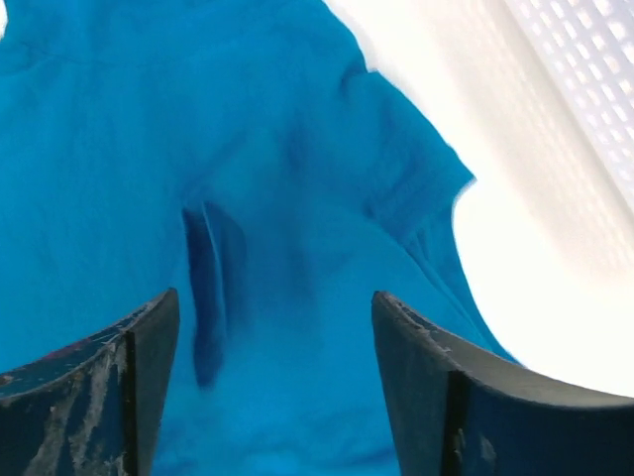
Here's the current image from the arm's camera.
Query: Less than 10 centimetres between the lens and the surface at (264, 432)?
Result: No.
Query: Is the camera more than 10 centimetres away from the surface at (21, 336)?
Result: Yes.
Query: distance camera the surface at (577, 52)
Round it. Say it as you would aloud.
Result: Twenty-one centimetres.
